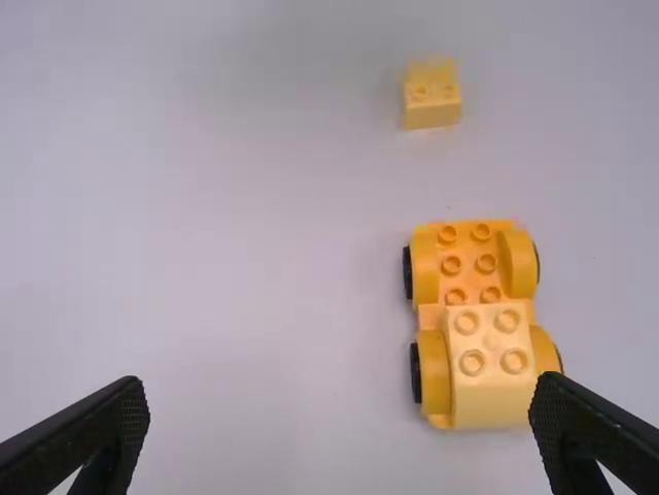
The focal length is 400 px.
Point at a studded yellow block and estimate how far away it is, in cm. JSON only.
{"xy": [430, 88], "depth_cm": 24.1}
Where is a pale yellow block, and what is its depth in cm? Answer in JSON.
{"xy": [488, 335], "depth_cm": 16.1}
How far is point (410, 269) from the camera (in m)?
0.194
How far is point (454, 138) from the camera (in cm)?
24.4
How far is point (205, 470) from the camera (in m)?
0.190
